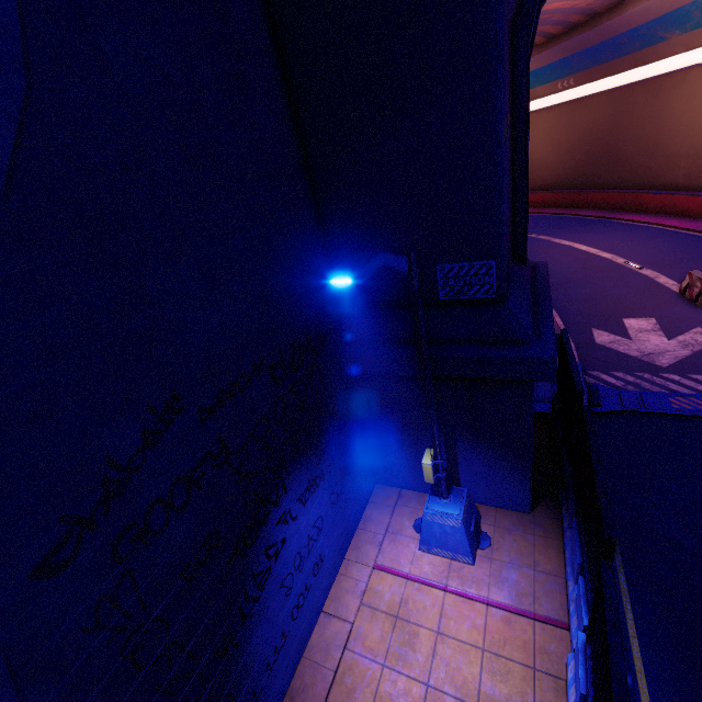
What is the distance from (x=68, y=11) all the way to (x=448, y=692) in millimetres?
8826

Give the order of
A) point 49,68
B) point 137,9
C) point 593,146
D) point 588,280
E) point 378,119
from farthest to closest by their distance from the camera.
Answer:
1. point 593,146
2. point 588,280
3. point 378,119
4. point 137,9
5. point 49,68

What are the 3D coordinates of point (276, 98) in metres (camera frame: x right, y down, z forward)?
(-1.08, -3.68, 5.11)

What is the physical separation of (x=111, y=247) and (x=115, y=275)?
0.82 ft

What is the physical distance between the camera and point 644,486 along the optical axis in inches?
289

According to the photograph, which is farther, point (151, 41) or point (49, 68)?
point (151, 41)

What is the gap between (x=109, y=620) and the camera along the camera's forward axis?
315 cm

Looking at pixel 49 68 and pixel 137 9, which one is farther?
pixel 137 9

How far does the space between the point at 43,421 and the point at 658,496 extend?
32.6ft

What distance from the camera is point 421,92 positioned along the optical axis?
468 cm

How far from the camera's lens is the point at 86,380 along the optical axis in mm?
2961

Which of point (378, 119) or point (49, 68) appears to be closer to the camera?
point (49, 68)

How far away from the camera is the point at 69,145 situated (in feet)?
9.29

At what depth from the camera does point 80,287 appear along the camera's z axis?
2.91 m

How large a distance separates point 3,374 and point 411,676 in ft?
21.4

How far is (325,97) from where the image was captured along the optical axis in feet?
17.0

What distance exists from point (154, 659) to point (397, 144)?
6853 millimetres

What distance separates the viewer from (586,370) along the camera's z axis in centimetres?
1098

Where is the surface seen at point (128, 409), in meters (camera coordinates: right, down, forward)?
(-2.08, 0.55, 3.28)

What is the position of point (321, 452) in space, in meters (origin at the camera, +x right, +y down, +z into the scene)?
(-0.53, 1.84, 6.36)

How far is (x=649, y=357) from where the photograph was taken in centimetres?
1087

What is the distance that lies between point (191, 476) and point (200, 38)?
4.88 metres

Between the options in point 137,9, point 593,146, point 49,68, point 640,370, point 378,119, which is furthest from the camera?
point 593,146
